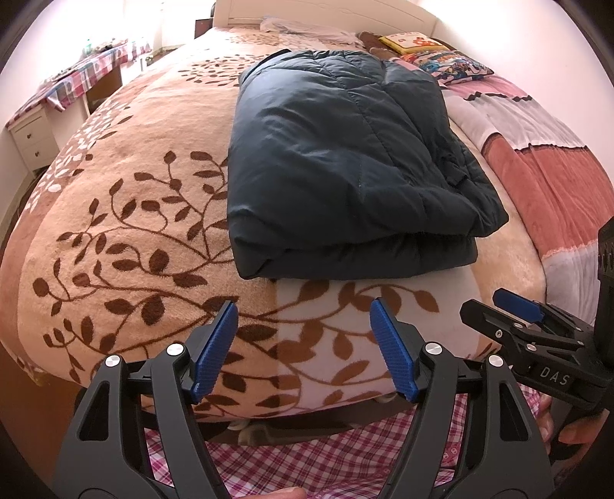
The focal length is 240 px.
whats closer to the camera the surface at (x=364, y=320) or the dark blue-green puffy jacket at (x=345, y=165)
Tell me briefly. That would be the dark blue-green puffy jacket at (x=345, y=165).
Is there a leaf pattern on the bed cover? Yes, the bed cover has a pattern of brown leaves and vines.
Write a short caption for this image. Folded dark padded garment on a bed
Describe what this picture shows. A dark padded garment lies folded on a bed with a tan and brown leaf-patterned cover, with black and blue gripper jaws in the foreground and pillows and a small cabinet in the background.
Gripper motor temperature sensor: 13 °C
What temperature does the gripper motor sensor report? 13 °C
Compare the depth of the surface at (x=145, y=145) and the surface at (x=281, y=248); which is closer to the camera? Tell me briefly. The surface at (x=281, y=248) is closer.
